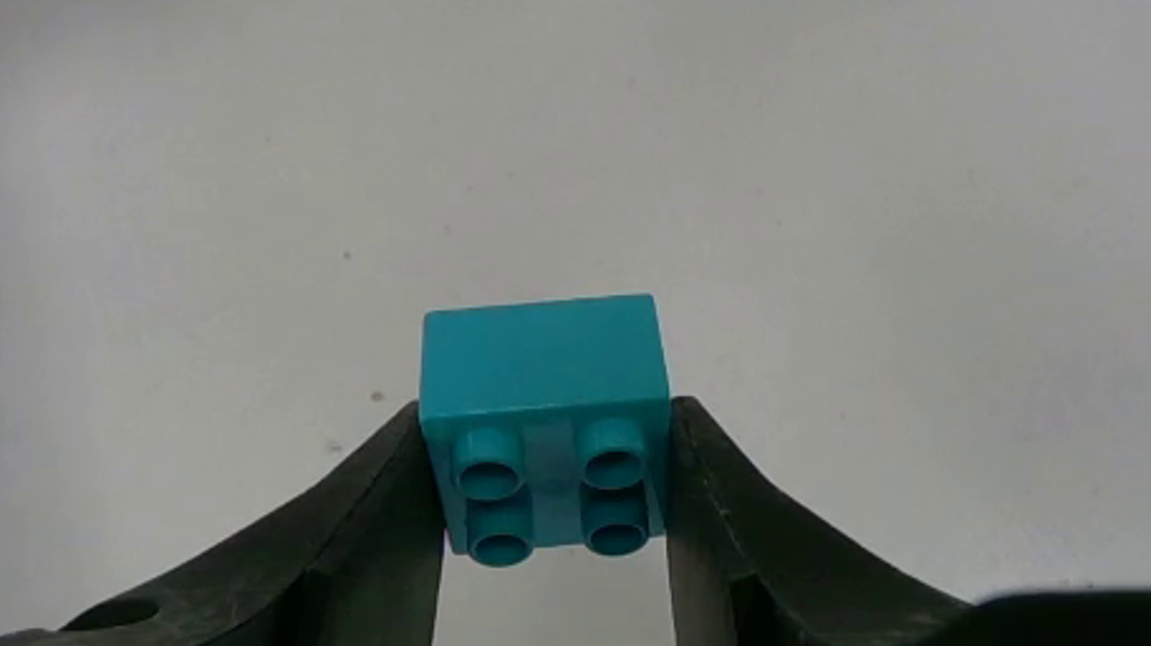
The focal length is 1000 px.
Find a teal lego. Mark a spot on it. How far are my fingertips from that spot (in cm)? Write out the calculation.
Where the fingertips would meet: pixel (558, 421), depth ≈ 14.9 cm
Teal lego: pixel (546, 397), depth ≈ 12.7 cm
Forward = object depth - fingertip depth = 12.7 - 14.9 = -2.2 cm
Right of the fingertips ≈ -0.1 cm
Down from the fingertips ≈ -0.6 cm
Distance = √(forward² + right² + down²) = √((-2.2)² + (-0.1)² + (-0.6)²) = 2.3 cm
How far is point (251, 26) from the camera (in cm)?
52.0
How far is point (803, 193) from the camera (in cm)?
39.7
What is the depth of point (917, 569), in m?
0.334
